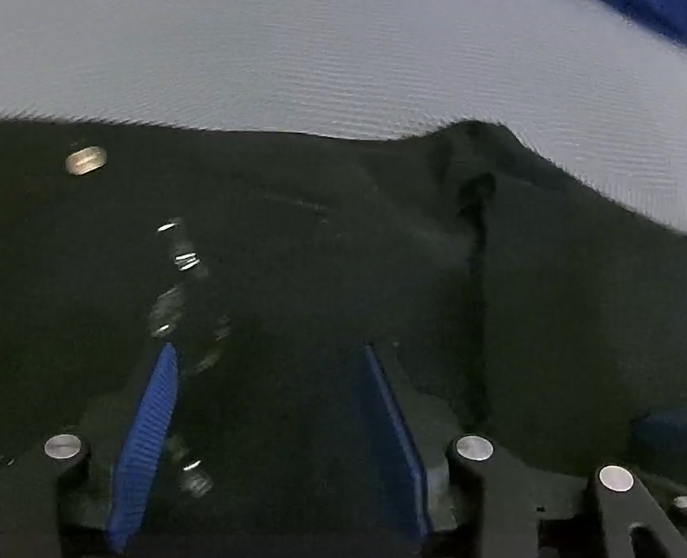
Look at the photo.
Question: Estimate the distance from the camera to the surface at (x=86, y=313).
Answer: It's about 0.141 metres away.

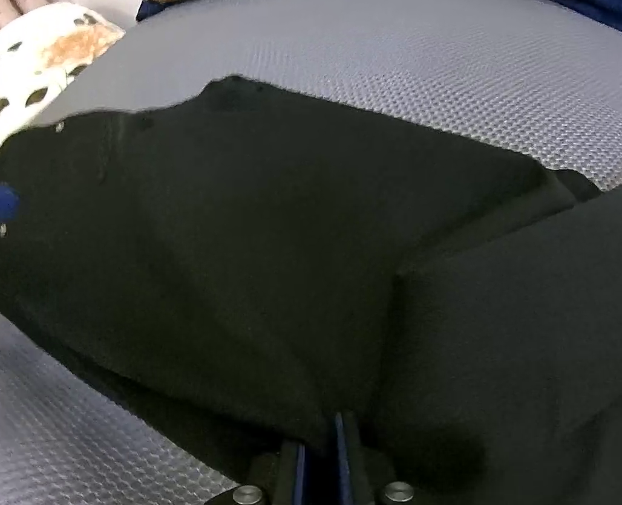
Question: Estimate the distance from the camera to the surface at (x=385, y=227).
Answer: It's about 0.182 metres away.

